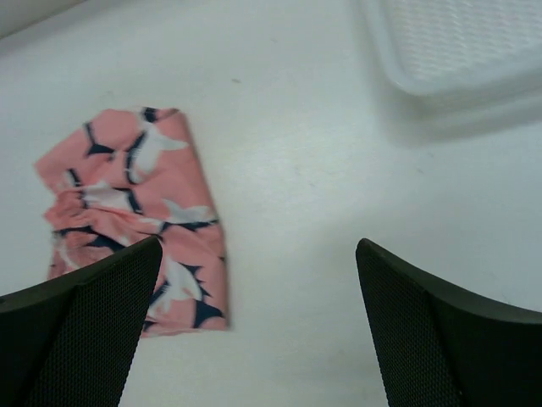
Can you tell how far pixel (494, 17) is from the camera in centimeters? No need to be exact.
37 cm
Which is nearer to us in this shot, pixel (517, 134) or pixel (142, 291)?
pixel (142, 291)
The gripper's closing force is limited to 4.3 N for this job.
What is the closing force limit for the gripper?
The closing force limit is 4.3 N.
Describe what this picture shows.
A folded, rumpled piece of pink cloth with navy and white shapes lies on a pale surface, with part of a whitish tray or basket at the top right and two dark gripper fingers at the bottom.
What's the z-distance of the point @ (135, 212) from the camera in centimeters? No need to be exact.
45 cm
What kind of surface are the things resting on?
A plain, whitish flat surface
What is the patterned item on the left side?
It is a piece of folded fabric, possibly a garment.
